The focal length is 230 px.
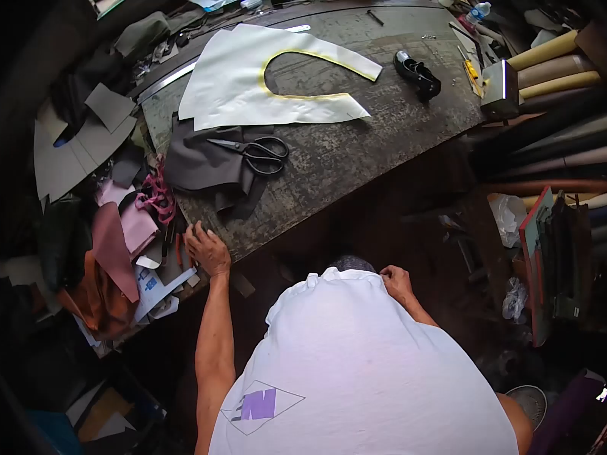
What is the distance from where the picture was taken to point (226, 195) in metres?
0.563

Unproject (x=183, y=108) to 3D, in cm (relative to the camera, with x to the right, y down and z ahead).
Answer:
(-35.2, -34.3, 54.1)

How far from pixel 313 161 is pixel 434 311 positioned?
5.204 ft

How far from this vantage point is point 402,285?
1.768ft

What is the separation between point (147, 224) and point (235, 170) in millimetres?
285

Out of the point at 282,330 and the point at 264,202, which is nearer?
the point at 282,330

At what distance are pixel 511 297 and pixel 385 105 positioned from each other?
1173 mm

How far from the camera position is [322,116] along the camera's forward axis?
58.2 cm

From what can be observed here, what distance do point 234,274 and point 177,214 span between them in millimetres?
771

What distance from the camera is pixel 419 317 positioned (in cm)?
44.1

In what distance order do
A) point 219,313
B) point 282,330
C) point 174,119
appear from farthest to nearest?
point 174,119 > point 219,313 > point 282,330

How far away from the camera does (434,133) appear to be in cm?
62.6

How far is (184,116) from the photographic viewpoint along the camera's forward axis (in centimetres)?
54.1

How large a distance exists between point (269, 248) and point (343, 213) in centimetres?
44.4

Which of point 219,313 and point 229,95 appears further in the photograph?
point 229,95

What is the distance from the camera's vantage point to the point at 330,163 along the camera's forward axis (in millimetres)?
599

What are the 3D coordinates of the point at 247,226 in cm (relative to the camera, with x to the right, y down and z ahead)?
(-14.0, -0.2, 57.6)

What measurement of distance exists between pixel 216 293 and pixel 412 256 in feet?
4.211

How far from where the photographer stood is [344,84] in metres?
0.598

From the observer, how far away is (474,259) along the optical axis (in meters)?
1.443

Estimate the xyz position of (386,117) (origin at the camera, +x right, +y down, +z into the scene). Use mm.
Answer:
(243, -337, 614)

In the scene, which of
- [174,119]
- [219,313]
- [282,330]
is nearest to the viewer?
[282,330]
